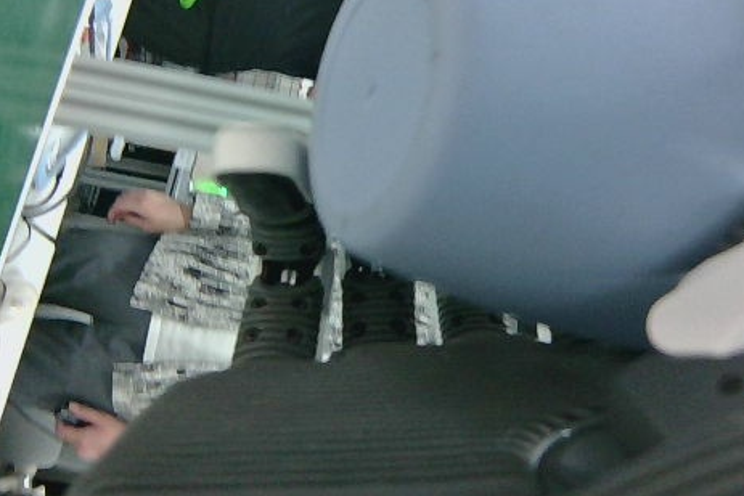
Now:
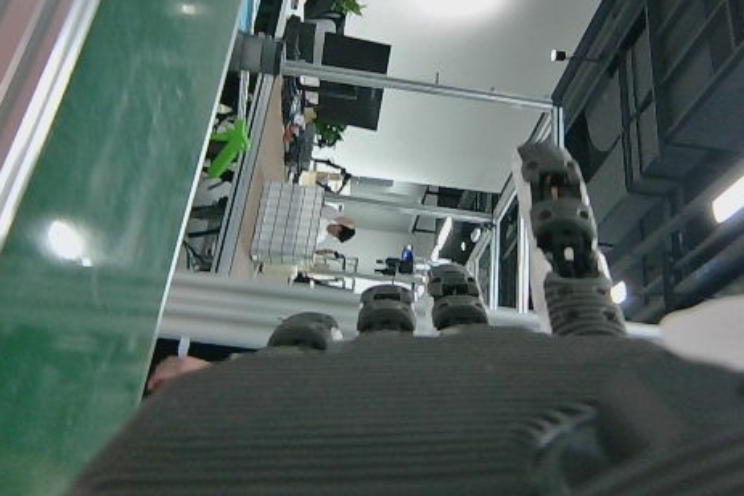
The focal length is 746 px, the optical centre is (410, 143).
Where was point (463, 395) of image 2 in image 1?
on the gripper
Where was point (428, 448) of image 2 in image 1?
on the gripper
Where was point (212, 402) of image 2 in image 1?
on the gripper
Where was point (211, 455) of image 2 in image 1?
on the gripper
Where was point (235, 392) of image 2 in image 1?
on the gripper
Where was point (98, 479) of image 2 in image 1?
on the gripper
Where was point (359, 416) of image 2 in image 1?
on the gripper
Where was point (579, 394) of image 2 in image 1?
on the gripper
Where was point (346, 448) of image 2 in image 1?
on the gripper
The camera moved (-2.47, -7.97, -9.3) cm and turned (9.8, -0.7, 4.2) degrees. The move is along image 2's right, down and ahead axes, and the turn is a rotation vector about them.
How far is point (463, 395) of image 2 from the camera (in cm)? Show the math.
Same point in image 1: it moves with the camera, so can't triangulate
Depth by eye ≈ 10.1 cm
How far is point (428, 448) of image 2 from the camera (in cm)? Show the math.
Same point in image 1: it moves with the camera, so can't triangulate
Depth by eye ≈ 9.3 cm
